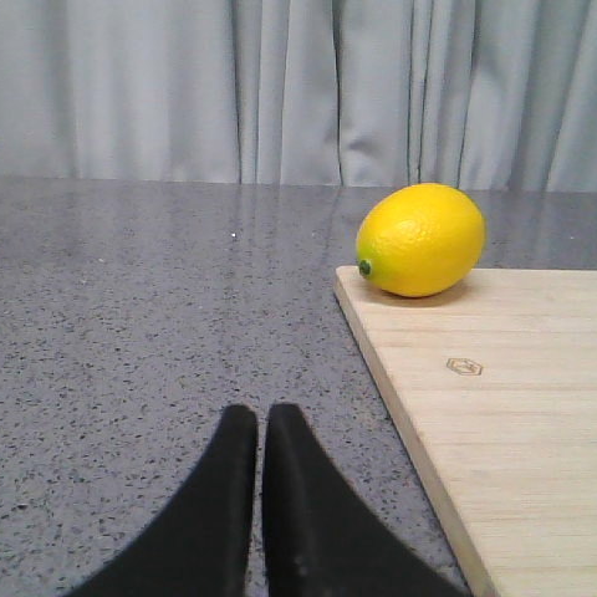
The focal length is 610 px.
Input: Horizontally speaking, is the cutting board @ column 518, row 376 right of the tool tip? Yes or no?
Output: Yes
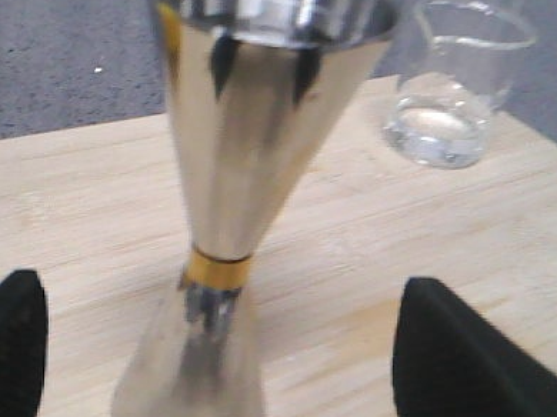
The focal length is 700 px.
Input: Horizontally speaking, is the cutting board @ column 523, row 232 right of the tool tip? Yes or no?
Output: Yes
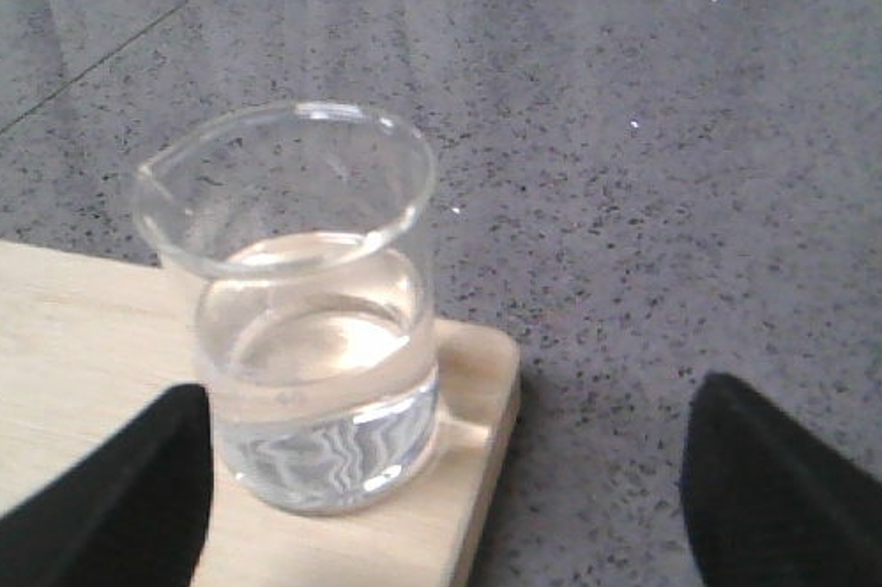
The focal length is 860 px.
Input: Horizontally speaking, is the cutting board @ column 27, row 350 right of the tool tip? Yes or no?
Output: No
